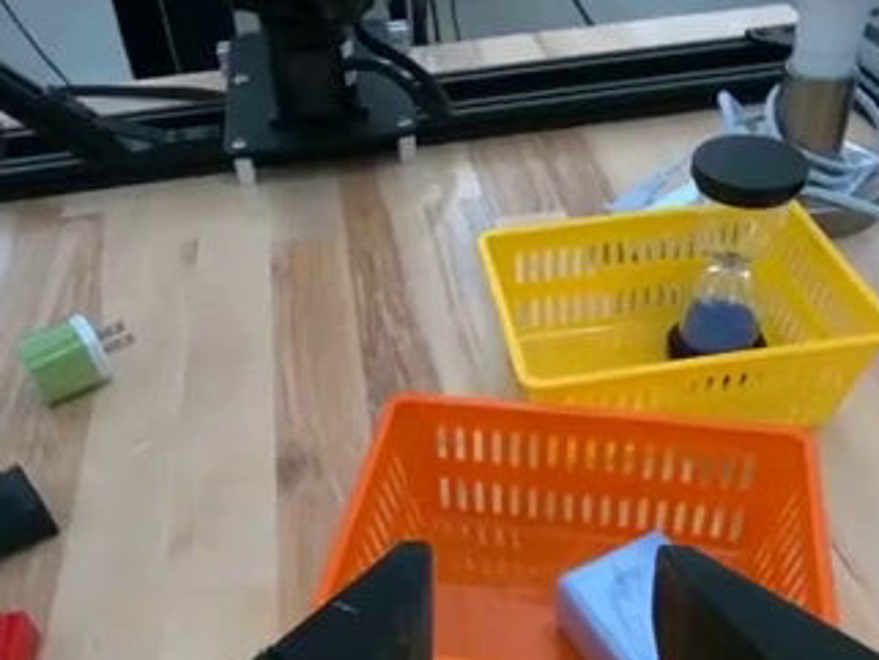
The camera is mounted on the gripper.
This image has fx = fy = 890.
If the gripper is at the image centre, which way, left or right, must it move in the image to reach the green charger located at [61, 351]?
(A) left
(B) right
A

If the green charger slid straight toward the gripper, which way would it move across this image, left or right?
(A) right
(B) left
A

